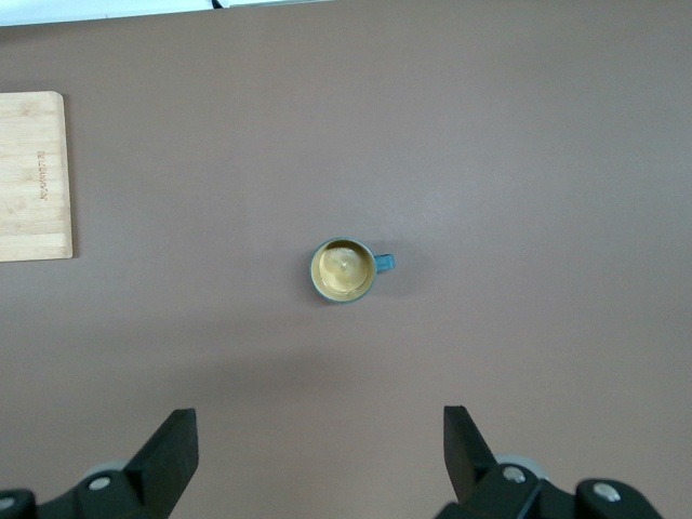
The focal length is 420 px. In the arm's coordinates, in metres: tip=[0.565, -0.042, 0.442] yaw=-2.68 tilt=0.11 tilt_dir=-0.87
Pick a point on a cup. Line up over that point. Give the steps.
Cup: pixel (344, 269)
Where the gripper would land: (346, 301)
Error right in the picture ~ -0.002 m
Error up in the picture ~ 0.042 m
Picture right, in the arm's axes = (cos(yaw), sin(yaw)) = (cos(-2.68), sin(-2.68)) = (-0.895, -0.445)
Picture up, in the arm's axes = (-sin(yaw), cos(yaw)) = (0.445, -0.895)
Move = error right * picture right + error up * picture up = -0.002 * (-0.895, -0.445) + 0.042 * (0.445, -0.895) = (0.020, -0.037) m
New position = tip + move = (0.565, -0.042) + (0.020, -0.037) = (0.585, -0.079) m
Length of the move = sqrt(0.020**2 + (-0.037)**2) = 0.042 m
Lined up before the move (within 0.02 m)? 0.042 >= 0.02, so no
